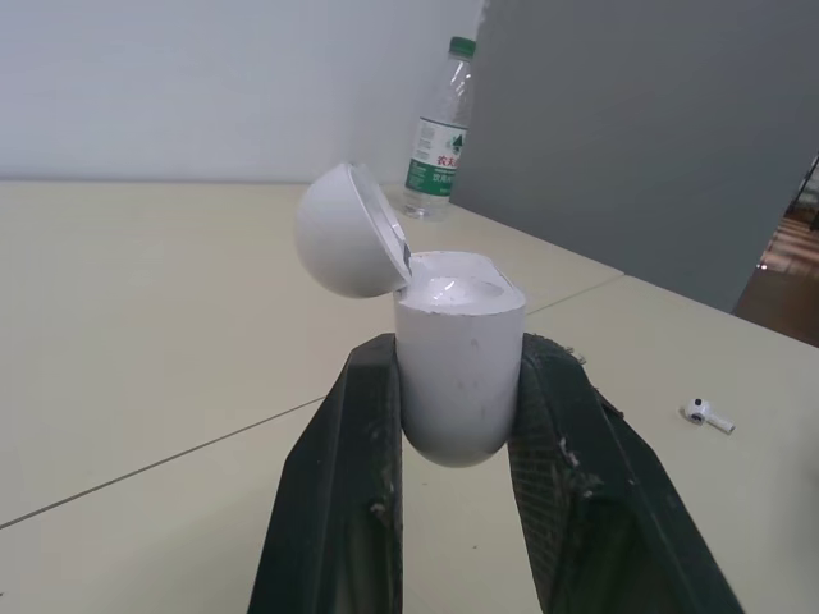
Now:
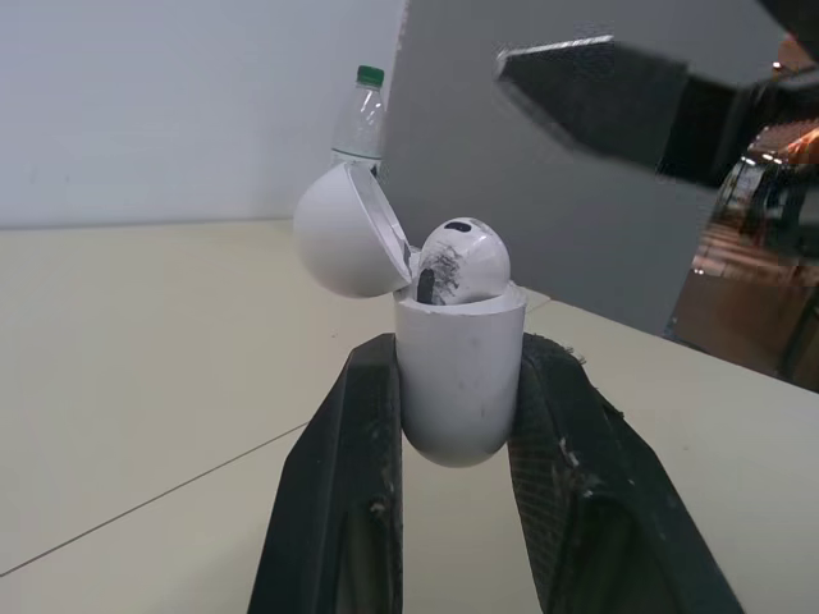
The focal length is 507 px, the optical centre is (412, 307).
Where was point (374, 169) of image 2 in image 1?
[459, 139]
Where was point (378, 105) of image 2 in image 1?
[468, 76]
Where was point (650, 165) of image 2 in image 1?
moved
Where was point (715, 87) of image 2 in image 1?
moved
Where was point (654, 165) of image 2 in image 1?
moved
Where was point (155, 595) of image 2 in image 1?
hidden
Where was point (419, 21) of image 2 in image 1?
out of view
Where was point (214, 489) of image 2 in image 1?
hidden
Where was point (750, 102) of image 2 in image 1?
moved
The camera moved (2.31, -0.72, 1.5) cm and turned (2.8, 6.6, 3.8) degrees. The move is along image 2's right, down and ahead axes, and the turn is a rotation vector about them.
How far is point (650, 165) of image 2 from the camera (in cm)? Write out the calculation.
In image 1: it moved, so can't triangulate
Estimated depth ≈ 12.3 cm
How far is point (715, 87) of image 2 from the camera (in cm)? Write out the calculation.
In image 1: it moved, so can't triangulate
Estimated depth ≈ 12.0 cm
